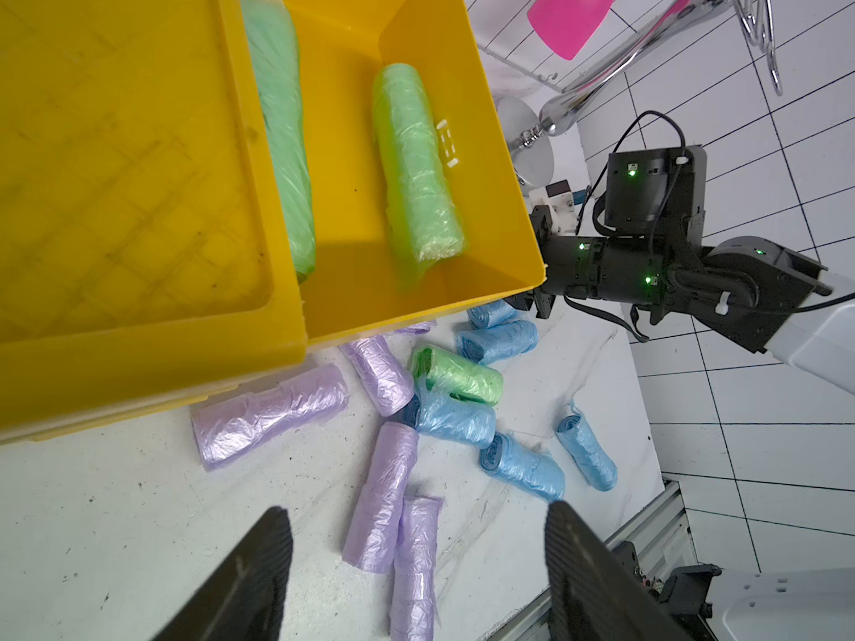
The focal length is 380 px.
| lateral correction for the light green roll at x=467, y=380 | Right. |
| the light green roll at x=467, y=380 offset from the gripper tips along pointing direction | 10 in. |
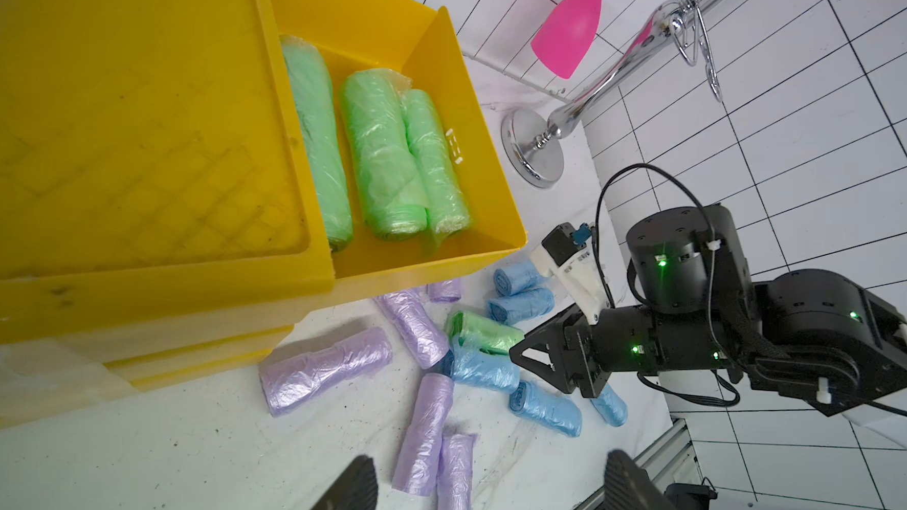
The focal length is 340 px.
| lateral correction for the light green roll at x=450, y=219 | Left. |
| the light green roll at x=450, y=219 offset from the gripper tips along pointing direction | 7 in. |
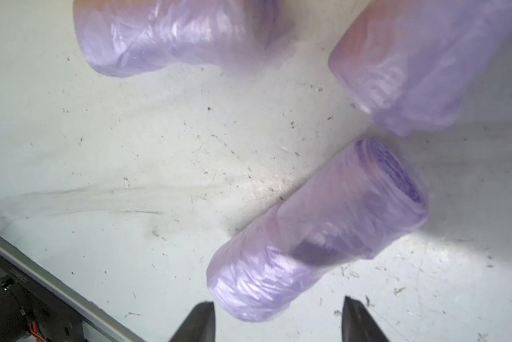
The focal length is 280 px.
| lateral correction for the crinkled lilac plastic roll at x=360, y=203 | Right. |
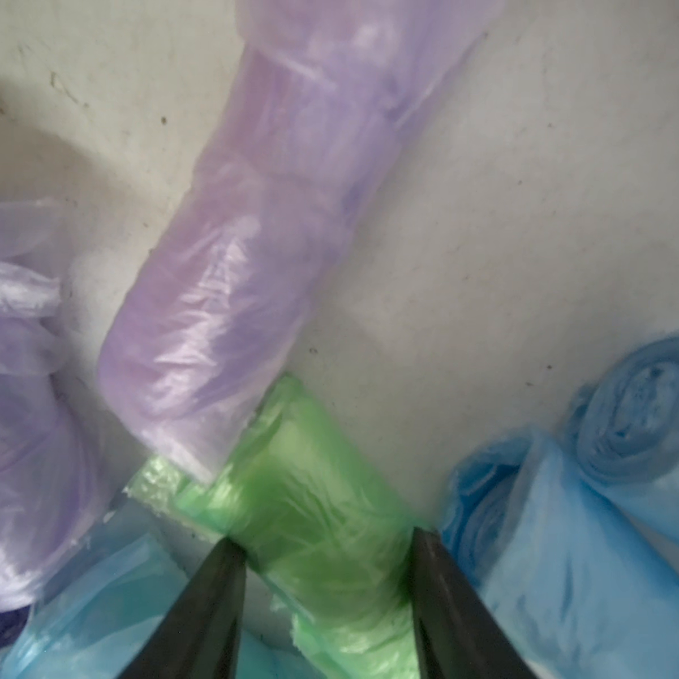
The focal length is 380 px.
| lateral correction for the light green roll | Left. |
